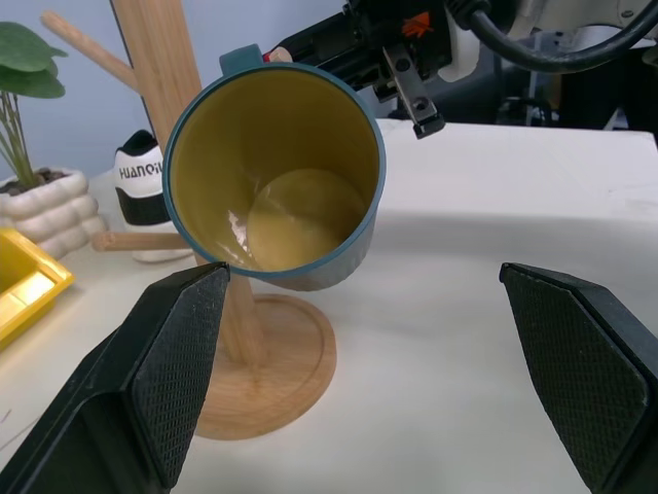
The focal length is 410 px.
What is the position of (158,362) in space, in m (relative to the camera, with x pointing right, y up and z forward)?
(-0.028, -0.018, 0.065)

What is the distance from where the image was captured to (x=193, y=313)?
80 mm

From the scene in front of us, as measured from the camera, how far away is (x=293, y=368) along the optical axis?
10.76 inches

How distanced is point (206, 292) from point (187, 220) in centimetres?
7.8

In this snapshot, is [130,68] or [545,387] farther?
[130,68]

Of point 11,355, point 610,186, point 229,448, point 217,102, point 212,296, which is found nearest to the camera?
point 212,296

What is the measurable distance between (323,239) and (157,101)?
0.347ft

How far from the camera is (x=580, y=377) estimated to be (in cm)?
7.1

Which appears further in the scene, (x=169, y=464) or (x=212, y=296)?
(x=212, y=296)

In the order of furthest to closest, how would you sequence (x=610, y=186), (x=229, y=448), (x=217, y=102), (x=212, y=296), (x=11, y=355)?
(x=610, y=186)
(x=11, y=355)
(x=229, y=448)
(x=217, y=102)
(x=212, y=296)

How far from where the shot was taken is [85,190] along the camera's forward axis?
478 mm

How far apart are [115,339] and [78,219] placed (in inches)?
19.19

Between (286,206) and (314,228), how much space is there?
0.018m

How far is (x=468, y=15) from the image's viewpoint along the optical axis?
15.6 cm

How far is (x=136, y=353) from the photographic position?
0.062m

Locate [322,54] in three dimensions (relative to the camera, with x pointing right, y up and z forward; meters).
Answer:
(-0.004, 0.097, 0.200)

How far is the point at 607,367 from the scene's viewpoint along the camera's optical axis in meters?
0.065

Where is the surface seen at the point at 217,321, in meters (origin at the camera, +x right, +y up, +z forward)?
(-0.026, -0.017, 0.095)

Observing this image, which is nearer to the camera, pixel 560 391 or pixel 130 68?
pixel 560 391

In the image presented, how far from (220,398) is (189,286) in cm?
20.7

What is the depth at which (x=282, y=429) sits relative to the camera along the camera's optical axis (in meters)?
0.248

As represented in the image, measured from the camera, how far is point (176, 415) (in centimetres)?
7.0

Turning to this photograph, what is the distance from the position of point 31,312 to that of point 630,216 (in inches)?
22.43
